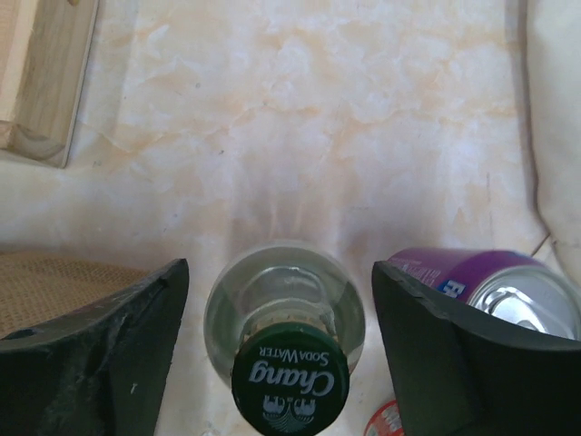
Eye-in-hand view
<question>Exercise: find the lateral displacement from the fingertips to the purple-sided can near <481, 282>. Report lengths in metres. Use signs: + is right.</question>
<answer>0.078</answer>
